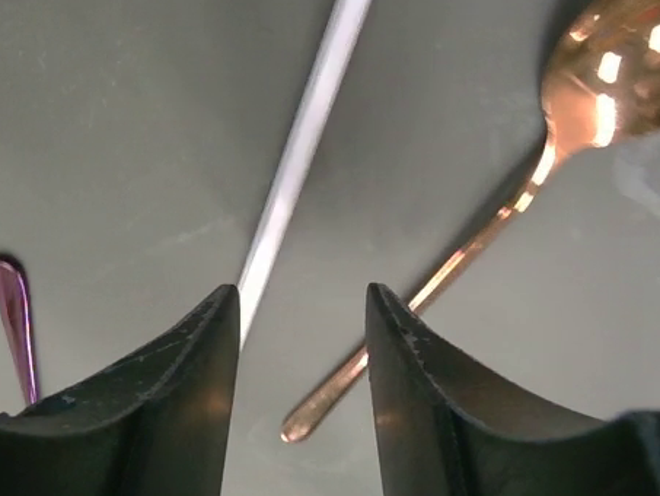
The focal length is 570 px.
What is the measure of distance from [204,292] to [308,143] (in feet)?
0.21

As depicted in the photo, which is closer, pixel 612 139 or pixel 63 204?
pixel 612 139

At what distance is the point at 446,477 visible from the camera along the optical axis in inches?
2.49

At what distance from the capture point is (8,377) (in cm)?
22.0

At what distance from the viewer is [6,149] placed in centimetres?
14.9

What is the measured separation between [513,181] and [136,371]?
0.10 metres

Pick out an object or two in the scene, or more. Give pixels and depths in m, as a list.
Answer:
- spoon (644, 31): 0.105 m
- stick (331, 82): 0.130 m

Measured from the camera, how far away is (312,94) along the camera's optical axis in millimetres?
132

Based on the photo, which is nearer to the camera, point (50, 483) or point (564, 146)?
point (50, 483)

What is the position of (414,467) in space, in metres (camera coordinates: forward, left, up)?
(0.082, -0.012, -0.031)

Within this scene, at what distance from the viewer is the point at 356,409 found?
0.22 meters

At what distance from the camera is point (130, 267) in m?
0.17

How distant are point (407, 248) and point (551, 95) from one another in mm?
57

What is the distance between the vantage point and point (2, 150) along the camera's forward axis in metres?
0.15

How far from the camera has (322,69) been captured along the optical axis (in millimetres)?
128

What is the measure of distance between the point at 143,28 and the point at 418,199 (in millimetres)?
79

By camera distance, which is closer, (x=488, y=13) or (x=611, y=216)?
(x=488, y=13)

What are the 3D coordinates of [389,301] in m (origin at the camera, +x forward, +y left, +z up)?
(0.127, -0.013, -0.012)
